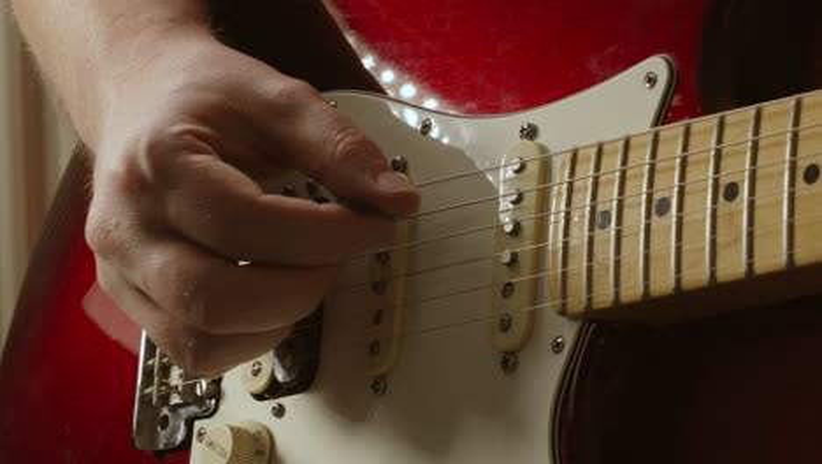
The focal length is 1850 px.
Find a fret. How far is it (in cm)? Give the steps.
Position in the image: (750, 190)
Edges: (747, 276), (754, 108)
Size in the image = √((754 - 747)² + (276 - 108)²) = 168 px
Physical size ≈ 5.4 cm
Depth = focal length × physical size / size in the image = 1850 × 5.4 / 168 = 59.5 cm
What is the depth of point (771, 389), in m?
0.632
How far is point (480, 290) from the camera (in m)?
0.680
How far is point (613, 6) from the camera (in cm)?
71.7
